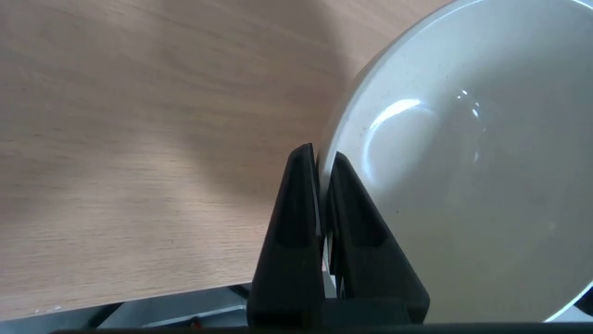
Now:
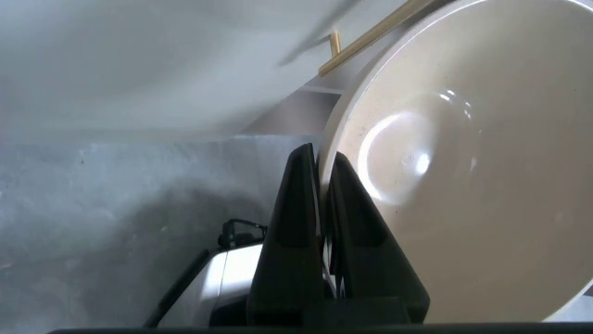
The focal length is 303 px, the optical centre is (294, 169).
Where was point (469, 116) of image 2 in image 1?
moved
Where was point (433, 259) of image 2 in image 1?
out of view
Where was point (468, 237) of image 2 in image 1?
out of view
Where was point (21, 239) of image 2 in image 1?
out of view
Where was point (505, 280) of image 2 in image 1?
out of view
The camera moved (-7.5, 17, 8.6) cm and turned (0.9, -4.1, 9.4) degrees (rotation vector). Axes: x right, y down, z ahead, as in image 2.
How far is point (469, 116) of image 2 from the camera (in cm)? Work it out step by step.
Same point in image 1: it moved, so can't triangulate
Depth by eye ~ 16.0 cm
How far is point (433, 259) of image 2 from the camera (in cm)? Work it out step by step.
Same point in image 1: out of view, so can't triangulate
Depth by eye ~ 16.2 cm
